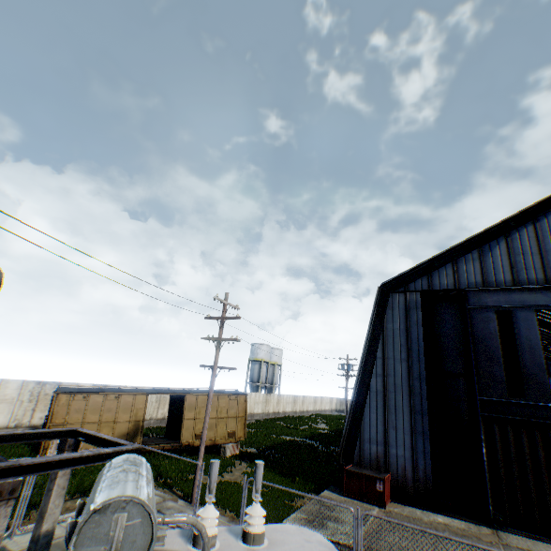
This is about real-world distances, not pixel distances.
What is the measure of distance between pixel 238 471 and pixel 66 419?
34.7 feet

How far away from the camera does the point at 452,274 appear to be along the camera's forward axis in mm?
17020

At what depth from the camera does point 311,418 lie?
5244 cm

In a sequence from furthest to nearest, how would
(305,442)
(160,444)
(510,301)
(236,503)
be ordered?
(305,442), (160,444), (510,301), (236,503)

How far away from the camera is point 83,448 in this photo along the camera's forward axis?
16991 mm

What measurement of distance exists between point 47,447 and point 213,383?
10269mm

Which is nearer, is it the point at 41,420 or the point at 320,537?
the point at 320,537

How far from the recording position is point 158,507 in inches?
472

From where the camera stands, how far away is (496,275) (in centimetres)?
1602

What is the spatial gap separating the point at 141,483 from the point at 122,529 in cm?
53

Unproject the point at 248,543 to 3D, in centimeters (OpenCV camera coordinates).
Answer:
(-38, 387, 429)

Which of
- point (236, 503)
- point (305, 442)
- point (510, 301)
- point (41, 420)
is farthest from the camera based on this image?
point (305, 442)

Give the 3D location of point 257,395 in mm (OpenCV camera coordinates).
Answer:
(-2785, 18394, 45391)

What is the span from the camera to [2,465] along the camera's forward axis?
4201mm

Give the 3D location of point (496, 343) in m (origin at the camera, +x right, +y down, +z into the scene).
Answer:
(10.83, 3.37, 14.87)

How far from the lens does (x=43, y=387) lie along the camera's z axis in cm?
2099

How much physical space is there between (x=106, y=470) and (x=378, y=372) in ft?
50.7

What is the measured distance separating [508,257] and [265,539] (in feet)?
58.1

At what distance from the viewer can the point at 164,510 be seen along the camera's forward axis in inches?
465

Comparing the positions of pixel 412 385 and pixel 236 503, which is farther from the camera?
pixel 412 385

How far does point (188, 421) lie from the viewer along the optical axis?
20.8 m

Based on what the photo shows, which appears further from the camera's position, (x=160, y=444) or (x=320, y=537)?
(x=160, y=444)

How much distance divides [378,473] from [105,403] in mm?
15926
